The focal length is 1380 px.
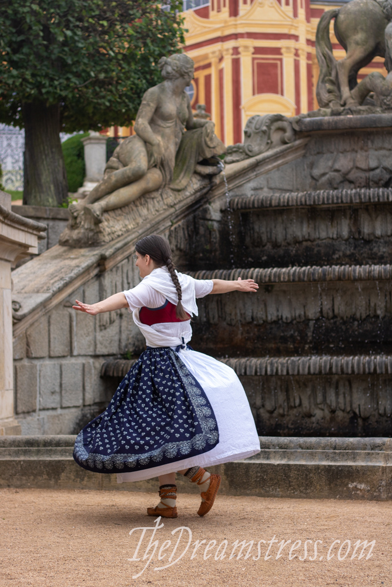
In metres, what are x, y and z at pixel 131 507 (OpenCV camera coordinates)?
(-0.35, 1.15, 7.39)

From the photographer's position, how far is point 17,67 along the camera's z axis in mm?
21961

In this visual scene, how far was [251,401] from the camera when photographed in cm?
1127

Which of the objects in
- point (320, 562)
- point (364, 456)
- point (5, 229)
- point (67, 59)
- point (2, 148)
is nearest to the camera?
point (320, 562)

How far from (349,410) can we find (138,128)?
4.13m

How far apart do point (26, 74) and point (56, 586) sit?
56.4 ft

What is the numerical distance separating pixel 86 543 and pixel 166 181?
8.43 m

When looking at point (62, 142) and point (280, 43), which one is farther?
point (280, 43)

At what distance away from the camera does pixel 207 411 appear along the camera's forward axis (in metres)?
6.66

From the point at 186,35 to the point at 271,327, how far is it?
4872 centimetres

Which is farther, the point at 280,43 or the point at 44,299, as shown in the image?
the point at 280,43

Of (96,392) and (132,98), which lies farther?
(132,98)

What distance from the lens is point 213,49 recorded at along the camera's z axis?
57.8 metres

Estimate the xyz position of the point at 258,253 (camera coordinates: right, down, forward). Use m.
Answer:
(0.67, -0.43, 14.67)

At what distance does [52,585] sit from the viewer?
492 cm

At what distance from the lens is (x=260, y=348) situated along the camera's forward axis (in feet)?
41.3

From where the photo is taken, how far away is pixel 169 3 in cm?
2535

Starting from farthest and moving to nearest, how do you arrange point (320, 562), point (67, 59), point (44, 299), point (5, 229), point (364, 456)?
point (67, 59) > point (44, 299) > point (5, 229) > point (364, 456) > point (320, 562)

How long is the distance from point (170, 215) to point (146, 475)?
299 inches

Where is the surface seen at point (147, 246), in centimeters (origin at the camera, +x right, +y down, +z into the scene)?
(-25, -24, 699)

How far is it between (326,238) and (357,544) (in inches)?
347

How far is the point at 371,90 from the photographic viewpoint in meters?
16.3

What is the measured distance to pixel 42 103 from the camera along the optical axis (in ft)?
77.8
